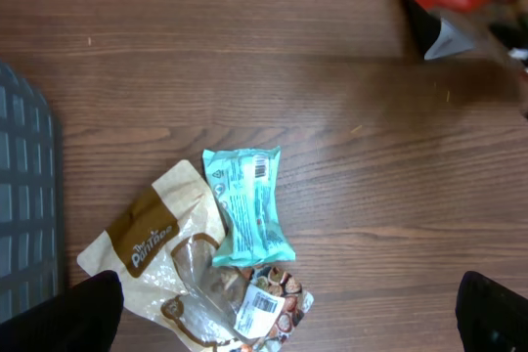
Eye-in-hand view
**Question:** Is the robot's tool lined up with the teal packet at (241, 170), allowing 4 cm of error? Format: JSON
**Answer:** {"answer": false}

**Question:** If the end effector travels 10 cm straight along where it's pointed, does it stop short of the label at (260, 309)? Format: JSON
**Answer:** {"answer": true}

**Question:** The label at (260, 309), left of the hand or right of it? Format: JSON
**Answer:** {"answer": "left"}

